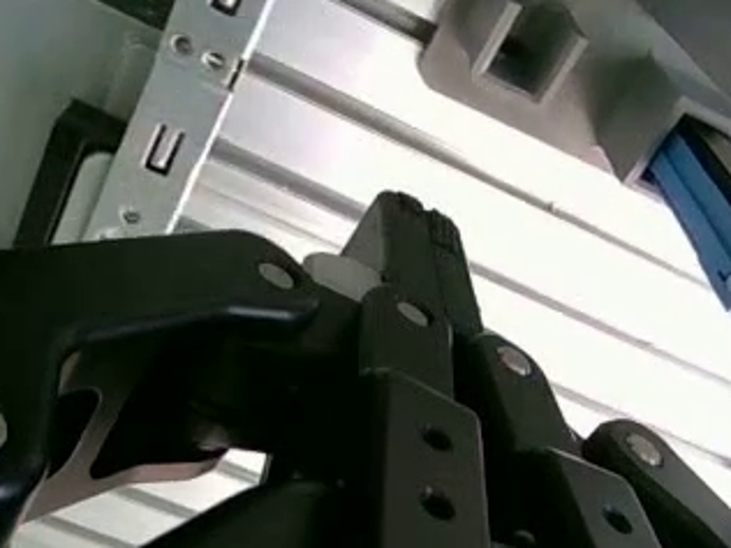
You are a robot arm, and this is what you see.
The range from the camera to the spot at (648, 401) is 44.1 cm.
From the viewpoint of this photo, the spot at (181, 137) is 19.0 cm away.
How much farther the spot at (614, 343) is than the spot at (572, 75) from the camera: 6.8 cm.
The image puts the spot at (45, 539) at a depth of 48.6 cm.
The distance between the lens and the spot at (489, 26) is 31.5 cm.
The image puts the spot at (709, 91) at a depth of 34.9 cm.
